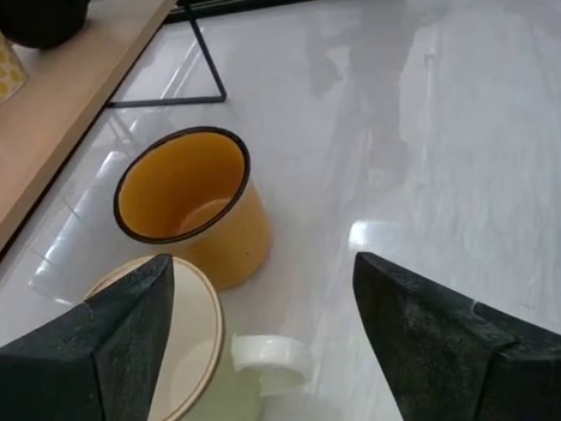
With +z pointing forward from the camera, does the handle have the greater z coordinate compared with the amber mug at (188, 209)? Return JSON. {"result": "no"}
Does the handle fall short of being as far from the camera as the amber mug? Return JSON. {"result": "yes"}
In a coordinate system for this image where y increases upward, would the amber mug get a lower y value than the handle? Return JSON. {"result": "no"}
For the amber mug to be deleted by the crop, which half of the frame should be trimmed off, right or left? Return JSON. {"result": "left"}
If you covered the right half of this photo with your hand, would most of the amber mug still be visible? Return JSON. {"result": "yes"}
